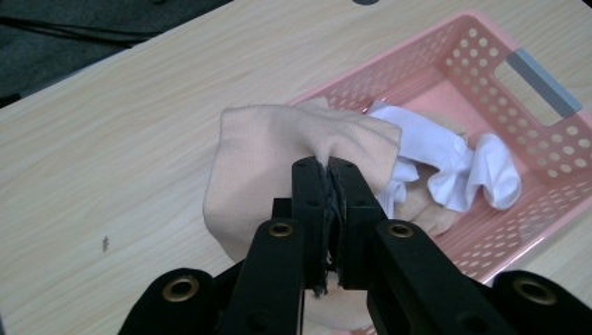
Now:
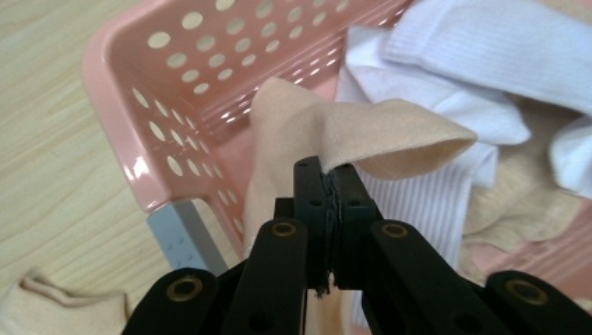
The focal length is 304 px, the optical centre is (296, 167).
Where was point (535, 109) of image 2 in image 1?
[423, 166]
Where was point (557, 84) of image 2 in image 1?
[425, 154]
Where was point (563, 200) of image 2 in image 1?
[446, 212]
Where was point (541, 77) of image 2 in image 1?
[419, 151]
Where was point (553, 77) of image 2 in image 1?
[424, 151]
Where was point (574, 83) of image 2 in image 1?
[432, 154]
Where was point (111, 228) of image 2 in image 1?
[201, 233]
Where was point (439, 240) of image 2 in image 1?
hidden
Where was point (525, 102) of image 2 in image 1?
[418, 163]
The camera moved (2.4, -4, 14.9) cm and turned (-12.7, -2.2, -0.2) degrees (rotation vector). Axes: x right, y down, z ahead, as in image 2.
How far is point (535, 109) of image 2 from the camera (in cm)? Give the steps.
Same point in image 1: (423, 166)
Lens distortion: small
Without the rotation = (423, 166) rotated by (12.7, 2.2, 0.2) degrees = (441, 97)
Shift in x = 441 - 535 = -94 px
Pixels from centre = 441 - 296 = 145 px
Depth = (focal length × move right - pixels from centre × move ahead) / shift = (304 × 2.4 - 145 × 14.9) / (-94) = (729.6 - 2160.5) / (-94) = -1430.9 / (-94) = 15.2 cm
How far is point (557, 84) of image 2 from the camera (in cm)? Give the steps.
Same point in image 1: (425, 154)
Lens distortion: small
Without the rotation = (425, 154) rotated by (12.7, 2.2, 0.2) degrees = (444, 84)
Shift in x = 444 - 557 = -113 px
Pixels from centre = 444 - 296 = 148 px
Depth = (focal length × move right - pixels from centre × move ahead) / shift = (304 × 2.4 - 148 × 14.9) / (-113) = (729.6 - 2205.2) / (-113) = -1475.6 / (-113) = 13.1 cm
